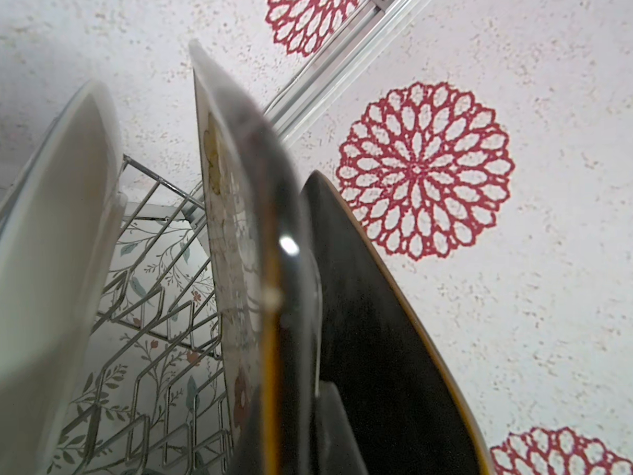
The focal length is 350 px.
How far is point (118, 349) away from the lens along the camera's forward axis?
0.285 metres

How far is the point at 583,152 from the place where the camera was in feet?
1.264

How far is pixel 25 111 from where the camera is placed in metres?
0.274

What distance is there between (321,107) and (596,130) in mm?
313

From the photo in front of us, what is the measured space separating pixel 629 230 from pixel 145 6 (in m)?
0.499

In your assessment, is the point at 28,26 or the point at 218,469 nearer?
the point at 28,26

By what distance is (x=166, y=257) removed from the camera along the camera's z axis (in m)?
0.399

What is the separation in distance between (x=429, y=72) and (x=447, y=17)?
0.219ft

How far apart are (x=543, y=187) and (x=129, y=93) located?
1.465 ft

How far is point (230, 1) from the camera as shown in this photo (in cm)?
31.2

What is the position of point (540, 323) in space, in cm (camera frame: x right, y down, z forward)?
(24.1, 8.5, 40.3)

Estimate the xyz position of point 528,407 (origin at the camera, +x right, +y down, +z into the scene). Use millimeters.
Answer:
(227, 170, 410)

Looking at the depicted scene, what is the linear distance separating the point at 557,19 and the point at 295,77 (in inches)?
12.13

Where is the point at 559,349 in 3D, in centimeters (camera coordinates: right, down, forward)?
(25.6, 10.9, 39.8)

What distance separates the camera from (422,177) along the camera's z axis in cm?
44.3

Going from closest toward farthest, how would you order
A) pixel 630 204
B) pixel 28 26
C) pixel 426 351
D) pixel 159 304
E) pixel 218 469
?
pixel 426 351 → pixel 28 26 → pixel 218 469 → pixel 159 304 → pixel 630 204

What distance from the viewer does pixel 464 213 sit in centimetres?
42.8

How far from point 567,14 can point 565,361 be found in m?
0.353

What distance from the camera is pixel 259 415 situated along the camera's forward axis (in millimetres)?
78

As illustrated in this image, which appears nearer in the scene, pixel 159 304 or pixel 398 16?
pixel 159 304

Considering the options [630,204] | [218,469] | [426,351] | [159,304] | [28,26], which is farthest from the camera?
[630,204]

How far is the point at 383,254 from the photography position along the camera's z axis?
0.462 meters
